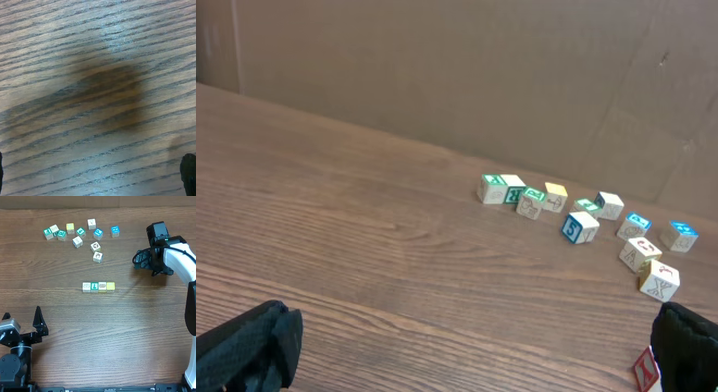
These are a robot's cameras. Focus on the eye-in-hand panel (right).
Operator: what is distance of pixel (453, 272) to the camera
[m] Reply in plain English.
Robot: The photo places pixel (453, 272) at a depth of 0.359 meters.
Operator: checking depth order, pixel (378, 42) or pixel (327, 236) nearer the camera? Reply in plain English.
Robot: Between pixel (327, 236) and pixel (378, 42), the nearer to the camera turns out to be pixel (327, 236).
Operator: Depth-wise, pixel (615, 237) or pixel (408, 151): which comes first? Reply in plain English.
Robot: Out of pixel (615, 237) and pixel (408, 151), closest to the camera is pixel (615, 237).
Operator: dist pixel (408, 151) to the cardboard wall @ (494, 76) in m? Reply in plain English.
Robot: Straight-line distance, pixel (408, 151) to the cardboard wall @ (494, 76): 0.186 meters.
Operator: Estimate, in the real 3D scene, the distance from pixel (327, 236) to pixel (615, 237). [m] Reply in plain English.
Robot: The straight-line distance between pixel (327, 236) and pixel (615, 237) is 0.376 meters.
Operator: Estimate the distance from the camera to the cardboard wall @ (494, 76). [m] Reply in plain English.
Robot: From the viewpoint of this photo, the cardboard wall @ (494, 76) is 0.570 meters away.
